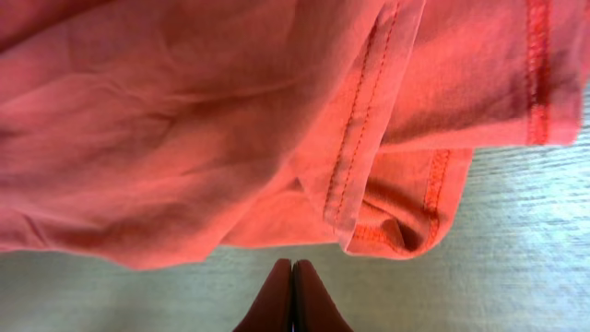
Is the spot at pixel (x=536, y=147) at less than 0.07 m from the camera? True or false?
False.
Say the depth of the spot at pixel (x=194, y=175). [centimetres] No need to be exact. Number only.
15
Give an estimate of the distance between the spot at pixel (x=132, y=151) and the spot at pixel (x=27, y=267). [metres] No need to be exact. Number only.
0.25
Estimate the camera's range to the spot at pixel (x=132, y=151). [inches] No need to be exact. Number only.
6
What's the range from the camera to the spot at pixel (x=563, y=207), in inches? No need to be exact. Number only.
5
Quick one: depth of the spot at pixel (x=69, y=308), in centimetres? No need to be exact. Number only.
31
